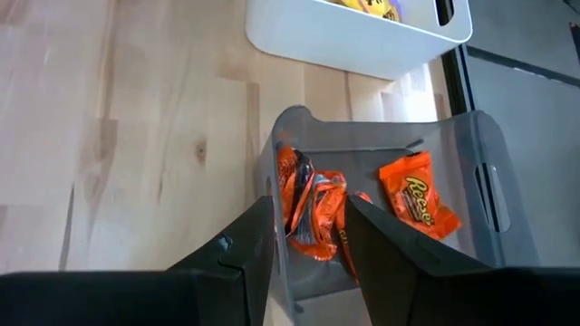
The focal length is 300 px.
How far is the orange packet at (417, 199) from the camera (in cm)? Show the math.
Physical size ≈ 4.3 cm
Opposite edges: (394, 210), (436, 191)
Apparent size = sqrt((436 - 394)^2 + (210 - 191)^2) = 46 px
Distance from the camera = focal length * physical size / apparent size = 300 * 4.3 / 46 = 28.0 cm
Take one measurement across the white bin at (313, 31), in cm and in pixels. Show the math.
Physical size ≈ 19.1 cm
Opposite edges: (250, 39), (467, 39)
Apparent size = 467 - 250 = 217 px
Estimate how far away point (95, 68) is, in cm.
22.3
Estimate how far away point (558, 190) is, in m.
1.658
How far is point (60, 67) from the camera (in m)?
0.215
